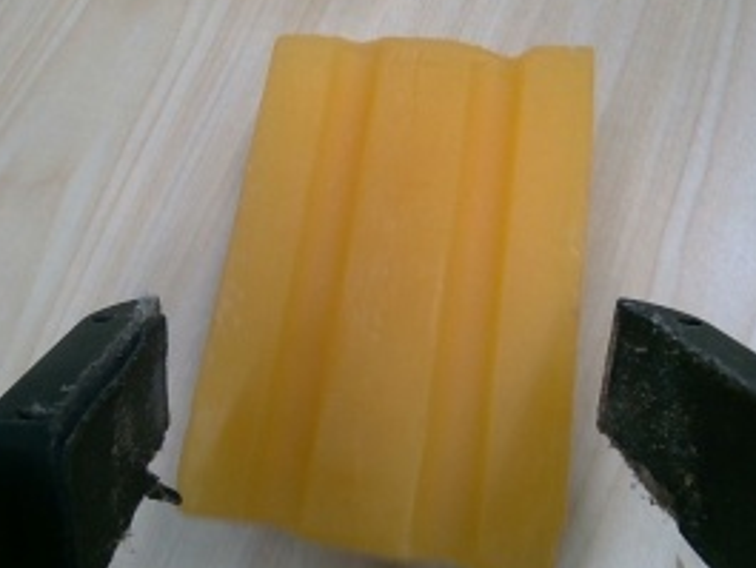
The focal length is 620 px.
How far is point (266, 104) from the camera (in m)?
0.14
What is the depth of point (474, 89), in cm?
12.9
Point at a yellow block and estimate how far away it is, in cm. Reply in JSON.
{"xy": [397, 298], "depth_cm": 12.0}
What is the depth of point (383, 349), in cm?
11.8
